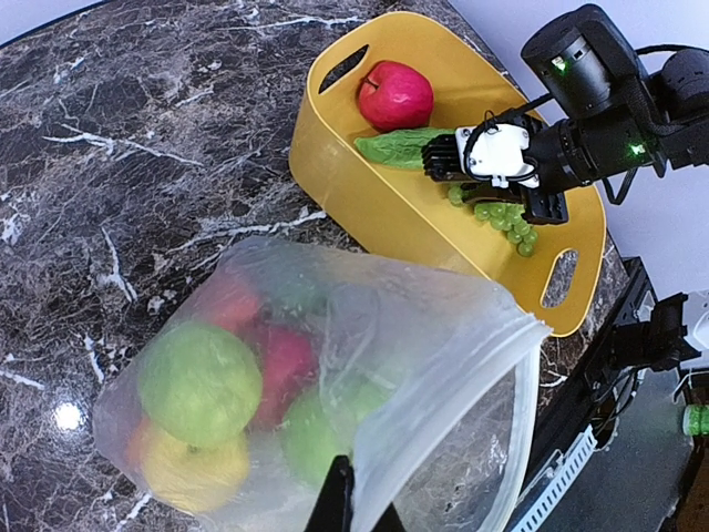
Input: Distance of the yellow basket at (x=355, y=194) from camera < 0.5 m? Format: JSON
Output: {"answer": true}
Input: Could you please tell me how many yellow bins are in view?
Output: There is one yellow bin.
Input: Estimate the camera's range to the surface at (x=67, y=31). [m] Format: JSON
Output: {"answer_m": 0.297}
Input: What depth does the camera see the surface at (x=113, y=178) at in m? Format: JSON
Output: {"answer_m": 0.290}
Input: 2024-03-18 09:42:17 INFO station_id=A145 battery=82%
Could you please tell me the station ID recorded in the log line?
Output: It is A145.
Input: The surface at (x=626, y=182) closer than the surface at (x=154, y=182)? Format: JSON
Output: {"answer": true}
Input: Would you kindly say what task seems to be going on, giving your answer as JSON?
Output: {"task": "moving produce between a yellow bin and a translucent bag", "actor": "robot arm"}
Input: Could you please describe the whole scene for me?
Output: A dark marble-patterned surface with white veins holds a yellow bin and a translucent bag filled with colourful round items that look like fruit. A black robotic arm reaches into the bin, which contains a red apple, a green elongated item and some green grapes. The tips of a dark gripper show at the bottom edge, and some equipment is visible on the right.
